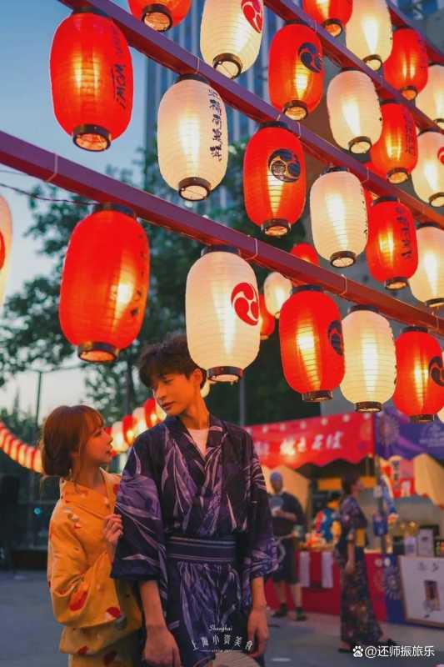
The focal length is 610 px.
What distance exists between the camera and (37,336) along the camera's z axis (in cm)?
2103

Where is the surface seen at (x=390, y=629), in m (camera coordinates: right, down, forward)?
(2.15, 3.79, 7.85)

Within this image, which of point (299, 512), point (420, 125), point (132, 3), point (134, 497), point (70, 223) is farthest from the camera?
point (70, 223)

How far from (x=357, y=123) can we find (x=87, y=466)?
4.53m

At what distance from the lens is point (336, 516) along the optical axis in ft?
36.1

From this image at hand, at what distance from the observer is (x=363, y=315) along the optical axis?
211 inches

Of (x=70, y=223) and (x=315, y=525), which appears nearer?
(x=315, y=525)

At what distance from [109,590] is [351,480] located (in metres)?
5.27

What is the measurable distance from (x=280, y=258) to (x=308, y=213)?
13.5 metres

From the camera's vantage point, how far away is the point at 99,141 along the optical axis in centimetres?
367

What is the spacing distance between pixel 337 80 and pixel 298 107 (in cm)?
92

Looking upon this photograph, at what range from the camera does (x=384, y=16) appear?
6758 mm

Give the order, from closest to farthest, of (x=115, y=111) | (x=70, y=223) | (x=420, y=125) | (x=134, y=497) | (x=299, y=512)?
(x=134, y=497) < (x=115, y=111) < (x=420, y=125) < (x=299, y=512) < (x=70, y=223)

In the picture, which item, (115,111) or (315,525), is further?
(315,525)

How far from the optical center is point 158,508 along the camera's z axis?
230 centimetres

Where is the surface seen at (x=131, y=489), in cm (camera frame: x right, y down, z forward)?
(-34, 59, 232)

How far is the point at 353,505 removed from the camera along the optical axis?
22.9 feet

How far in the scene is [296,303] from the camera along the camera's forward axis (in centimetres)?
491

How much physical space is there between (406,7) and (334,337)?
50.5ft

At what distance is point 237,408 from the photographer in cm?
2511

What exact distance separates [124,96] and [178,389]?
6.87 ft

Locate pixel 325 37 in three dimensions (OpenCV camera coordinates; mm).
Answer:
(1059, -3037, 6285)

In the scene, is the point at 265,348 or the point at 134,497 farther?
the point at 265,348
